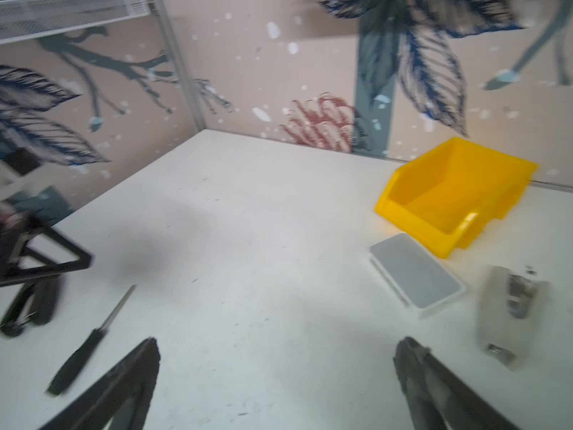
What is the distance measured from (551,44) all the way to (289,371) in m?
0.56

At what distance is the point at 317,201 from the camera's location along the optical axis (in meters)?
0.47

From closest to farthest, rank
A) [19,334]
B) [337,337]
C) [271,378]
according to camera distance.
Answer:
[271,378], [337,337], [19,334]

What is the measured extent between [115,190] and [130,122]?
8.13 inches

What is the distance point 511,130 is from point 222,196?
0.56 meters

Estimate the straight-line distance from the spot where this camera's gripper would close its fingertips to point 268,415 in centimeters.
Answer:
21.2

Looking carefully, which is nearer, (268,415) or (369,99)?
(268,415)

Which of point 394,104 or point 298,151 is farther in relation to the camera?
point 298,151

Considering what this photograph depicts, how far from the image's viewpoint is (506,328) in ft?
0.82

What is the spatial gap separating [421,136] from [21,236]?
2.103ft

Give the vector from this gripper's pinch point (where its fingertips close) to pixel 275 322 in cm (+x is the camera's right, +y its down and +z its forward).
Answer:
(-1.1, 8.2, 22.1)

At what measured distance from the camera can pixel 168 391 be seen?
0.907 ft

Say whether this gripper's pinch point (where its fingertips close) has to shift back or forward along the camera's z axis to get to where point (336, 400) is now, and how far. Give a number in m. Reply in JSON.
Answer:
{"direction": "forward", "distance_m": 0.156}

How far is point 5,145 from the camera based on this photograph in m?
0.50

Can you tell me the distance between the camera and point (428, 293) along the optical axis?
0.964 feet

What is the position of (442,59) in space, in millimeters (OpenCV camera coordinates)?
(276, -258, 433)

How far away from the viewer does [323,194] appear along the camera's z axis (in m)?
0.49

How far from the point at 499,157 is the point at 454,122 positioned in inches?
5.52

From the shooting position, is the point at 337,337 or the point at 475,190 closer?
the point at 337,337

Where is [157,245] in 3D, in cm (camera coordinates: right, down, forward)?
(-24.5, 5.3, 44.9)

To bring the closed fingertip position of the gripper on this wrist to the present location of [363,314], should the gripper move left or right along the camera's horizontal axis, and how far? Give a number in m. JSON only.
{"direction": "right", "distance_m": 0.101}

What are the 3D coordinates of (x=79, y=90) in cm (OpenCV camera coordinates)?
(-51.1, -28.9, 57.4)

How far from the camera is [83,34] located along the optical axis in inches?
21.78

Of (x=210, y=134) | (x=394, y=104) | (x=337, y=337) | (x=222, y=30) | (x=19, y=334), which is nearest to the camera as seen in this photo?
(x=337, y=337)

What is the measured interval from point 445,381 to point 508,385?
263 mm

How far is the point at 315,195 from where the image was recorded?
488 millimetres

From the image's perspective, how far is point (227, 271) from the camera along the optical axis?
1.264 feet
